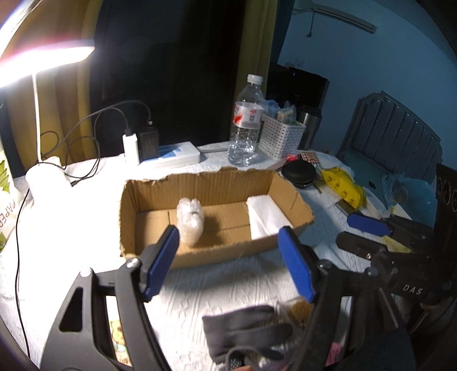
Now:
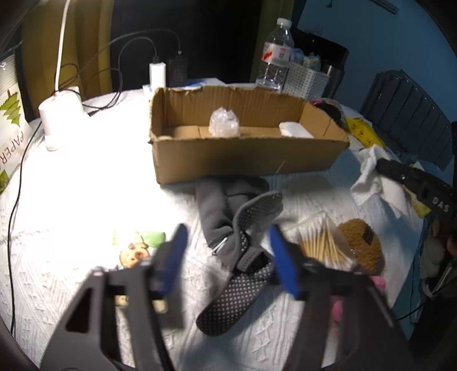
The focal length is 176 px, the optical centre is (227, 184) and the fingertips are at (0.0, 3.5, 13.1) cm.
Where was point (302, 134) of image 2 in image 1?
[268, 211]
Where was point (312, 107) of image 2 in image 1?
[280, 179]
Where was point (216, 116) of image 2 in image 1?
[180, 208]
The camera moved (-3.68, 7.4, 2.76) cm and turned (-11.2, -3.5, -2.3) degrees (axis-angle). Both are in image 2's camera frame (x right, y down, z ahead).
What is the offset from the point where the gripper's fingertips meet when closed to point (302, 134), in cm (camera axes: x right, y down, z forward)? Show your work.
Match in image 1: (268, 211)
Lens distortion: too large to triangulate
Depth by eye ≈ 26.6 cm
Right of the camera ≈ 12.5 cm
Down from the camera ≈ -8.3 cm
From the fingertips = (right, down, depth) − fingertips = (12.5, -8.3, 26.6) − (0.0, 3.5, 13.1) = (12.5, -11.8, 13.5) cm
Would the fingertips close on that exact spot? no
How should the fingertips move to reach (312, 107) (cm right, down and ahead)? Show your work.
Match in image 1: (280, 179)
Lens distortion: too large to triangulate
Depth by eye ≈ 26.7 cm
Right of the camera ≈ 15.3 cm
Down from the camera ≈ -13.8 cm
From the fingertips = (right, down, depth) − fingertips = (15.3, -13.8, 26.7) − (0.0, 3.5, 13.1) = (15.3, -17.3, 13.6) cm
Would the fingertips close on that exact spot? no
